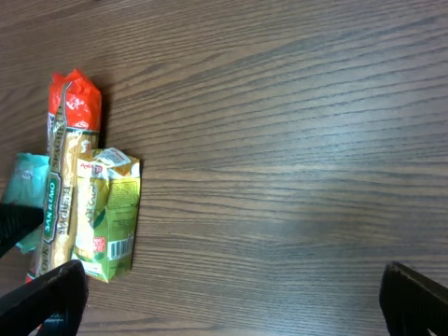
The left/right gap between the gripper fingers and the green packet near (107, 168) measures 13.0cm left.
Looking down the gripper's axis, the fingertips are behind the green packet near (107, 168) by 20.9cm.
